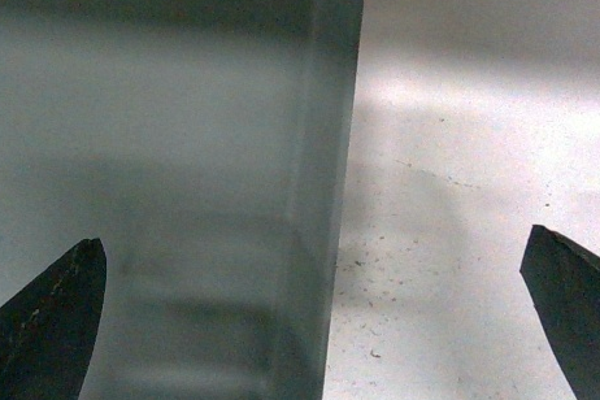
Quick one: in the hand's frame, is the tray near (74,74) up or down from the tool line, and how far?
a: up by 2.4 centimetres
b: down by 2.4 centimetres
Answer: a
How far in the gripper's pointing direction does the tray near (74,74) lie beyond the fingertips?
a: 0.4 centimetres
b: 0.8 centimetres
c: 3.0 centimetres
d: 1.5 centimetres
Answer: c
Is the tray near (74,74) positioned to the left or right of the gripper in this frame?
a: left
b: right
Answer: a
